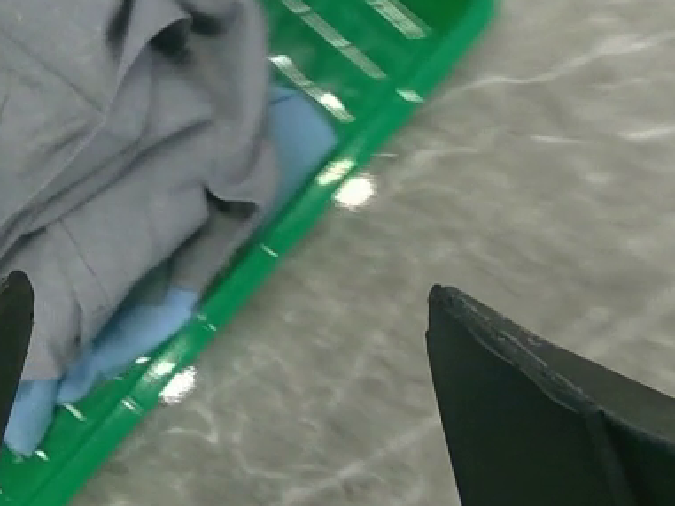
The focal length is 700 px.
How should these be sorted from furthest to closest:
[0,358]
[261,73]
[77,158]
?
[261,73], [77,158], [0,358]

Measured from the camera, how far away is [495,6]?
28.5cm

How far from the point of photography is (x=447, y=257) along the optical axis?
13.69 inches

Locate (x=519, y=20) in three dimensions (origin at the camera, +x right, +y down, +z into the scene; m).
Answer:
(0.089, -0.116, 0.349)

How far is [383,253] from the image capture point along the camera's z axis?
345 mm

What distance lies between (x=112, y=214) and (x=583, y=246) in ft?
0.75

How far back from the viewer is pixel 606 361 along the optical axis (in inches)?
13.99

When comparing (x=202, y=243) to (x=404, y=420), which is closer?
(x=202, y=243)

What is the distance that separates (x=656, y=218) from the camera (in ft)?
1.17

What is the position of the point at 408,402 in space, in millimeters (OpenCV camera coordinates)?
(33, 72, 348)

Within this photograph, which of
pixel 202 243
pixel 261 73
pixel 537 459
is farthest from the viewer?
pixel 202 243

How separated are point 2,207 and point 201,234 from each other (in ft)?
0.26

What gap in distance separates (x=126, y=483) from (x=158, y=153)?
179 millimetres

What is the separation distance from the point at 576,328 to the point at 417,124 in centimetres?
12.6

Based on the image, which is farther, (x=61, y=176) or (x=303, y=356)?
(x=303, y=356)

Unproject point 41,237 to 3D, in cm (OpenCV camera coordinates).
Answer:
(-11.0, -0.5, 24.6)

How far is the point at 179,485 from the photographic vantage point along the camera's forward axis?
33.9 centimetres

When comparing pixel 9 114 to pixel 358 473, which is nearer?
pixel 9 114

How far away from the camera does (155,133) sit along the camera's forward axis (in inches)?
8.96

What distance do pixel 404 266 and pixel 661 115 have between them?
146 millimetres

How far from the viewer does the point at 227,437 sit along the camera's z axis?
1.117ft

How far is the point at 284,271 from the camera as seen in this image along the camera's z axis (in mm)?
341

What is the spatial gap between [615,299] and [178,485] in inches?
9.13
